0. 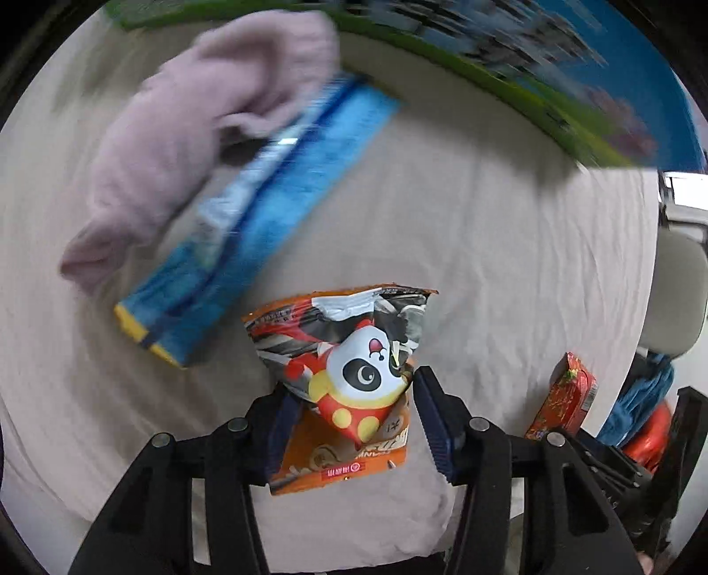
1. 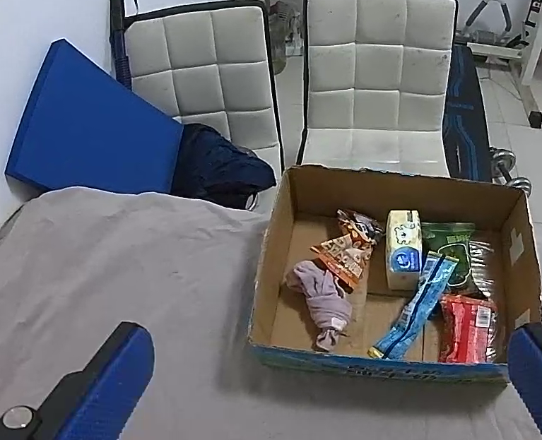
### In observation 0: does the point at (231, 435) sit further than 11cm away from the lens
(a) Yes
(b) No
(b)

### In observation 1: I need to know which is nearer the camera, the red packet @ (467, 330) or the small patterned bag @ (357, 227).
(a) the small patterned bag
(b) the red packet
(b)

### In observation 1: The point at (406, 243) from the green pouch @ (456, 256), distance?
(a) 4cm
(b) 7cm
(b)

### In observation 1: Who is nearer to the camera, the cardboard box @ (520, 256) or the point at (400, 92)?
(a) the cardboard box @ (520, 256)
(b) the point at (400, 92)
(a)

